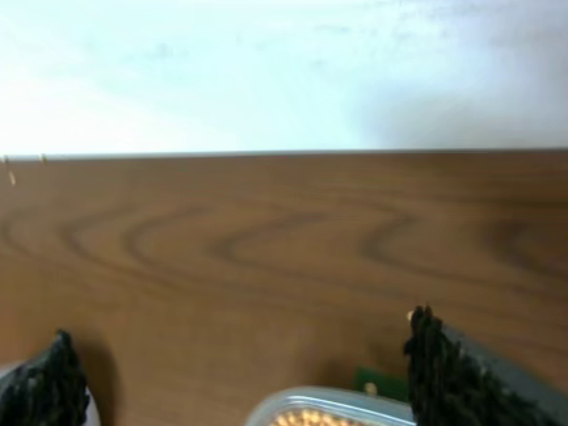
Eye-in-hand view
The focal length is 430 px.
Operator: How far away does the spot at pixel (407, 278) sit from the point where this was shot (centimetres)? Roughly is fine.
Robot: 34
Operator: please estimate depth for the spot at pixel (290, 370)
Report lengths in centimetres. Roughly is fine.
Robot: 33
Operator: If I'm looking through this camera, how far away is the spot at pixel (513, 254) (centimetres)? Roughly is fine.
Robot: 33
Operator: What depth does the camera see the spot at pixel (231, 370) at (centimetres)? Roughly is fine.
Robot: 34
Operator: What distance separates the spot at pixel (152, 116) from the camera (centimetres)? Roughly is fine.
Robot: 41
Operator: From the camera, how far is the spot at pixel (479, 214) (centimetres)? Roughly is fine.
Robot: 35
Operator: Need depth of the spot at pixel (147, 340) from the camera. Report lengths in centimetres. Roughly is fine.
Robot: 38
